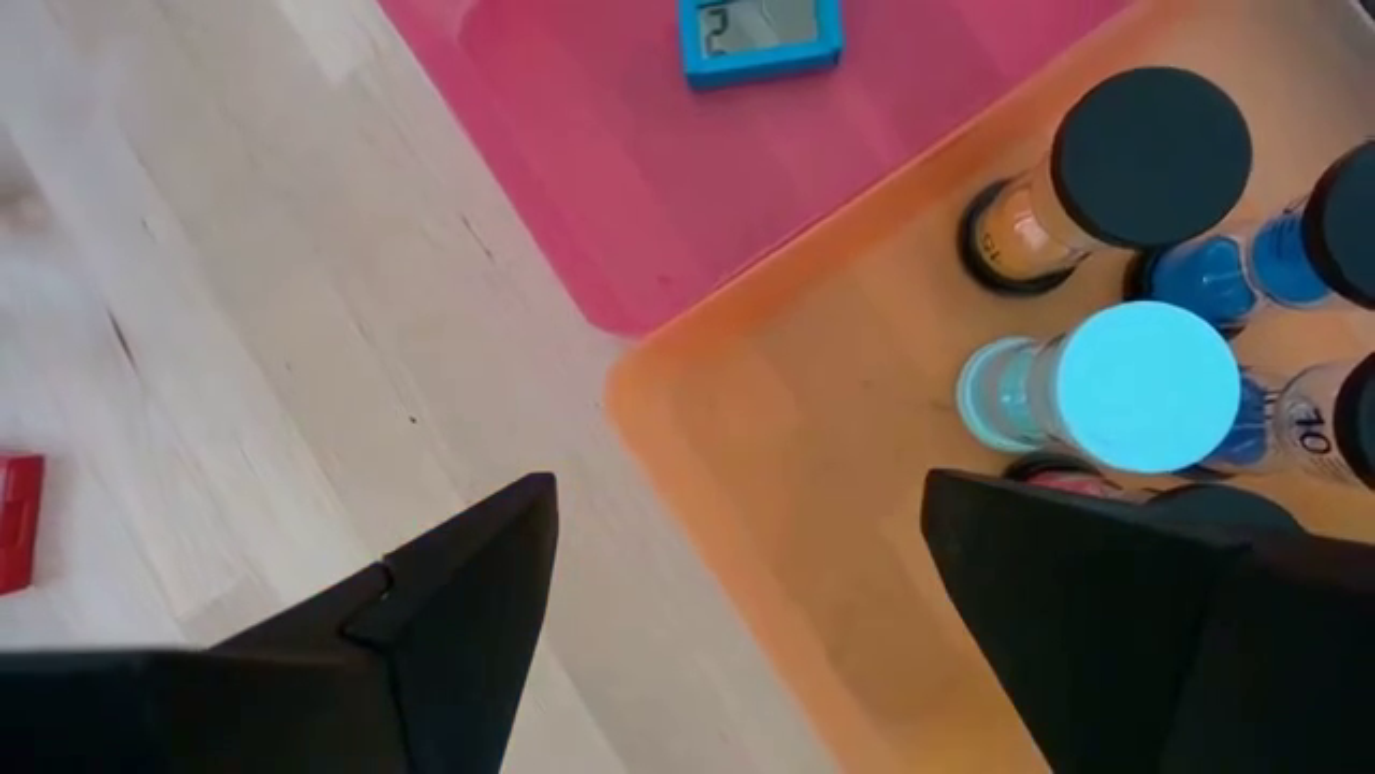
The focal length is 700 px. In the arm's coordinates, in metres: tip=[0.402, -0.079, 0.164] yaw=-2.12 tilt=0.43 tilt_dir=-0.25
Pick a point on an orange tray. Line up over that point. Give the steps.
Orange tray: at (780, 398)
Spot straight below the gripper: (769, 455)
Offset right in the image ≈ 0.005 m
Offset up in the image ≈ 0.023 m
Image right, in the arm's axes = (cos(yaw), sin(yaw)) = (cos(-2.12), sin(-2.12)) = (-0.522, -0.853)
Image up, in the arm's axes = (-sin(yaw), cos(yaw)) = (0.853, -0.522)
Move = offset right · image right + offset up · image up = 0.005 · (-0.522, -0.853) + 0.023 · (0.853, -0.522) = (0.017, -0.016) m
Goal = tip + move = (0.402, -0.079) + (0.017, -0.016) = (0.419, -0.095) m
Length of the move = √(0.017² + (-0.016)²) = 0.023 m
Already lined up (within 0.02 m)? 0.023 ≥ 0.02, so no
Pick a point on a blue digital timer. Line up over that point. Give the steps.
Blue digital timer: at (753, 39)
Spot straight below the gripper: (769, 455)
Offset right in the image ≈ -0.005 m
Offset up in the image ≈ 0.165 m
Image right, in the arm's axes = (cos(yaw), sin(yaw)) = (cos(-2.12), sin(-2.12)) = (-0.522, -0.853)
Image up, in the arm's axes = (-sin(yaw), cos(yaw)) = (0.853, -0.522)
Move = offset right · image right + offset up · image up = -0.005 · (-0.522, -0.853) + 0.165 · (0.853, -0.522) = (0.143, -0.082) m
Goal = tip + move = (0.402, -0.079) + (0.143, -0.082) = (0.545, -0.161) m
Length of the move = √(0.143² + (-0.082)²) = 0.165 m
Already lined up (within 0.02 m)? 0.165 ≥ 0.02, so no
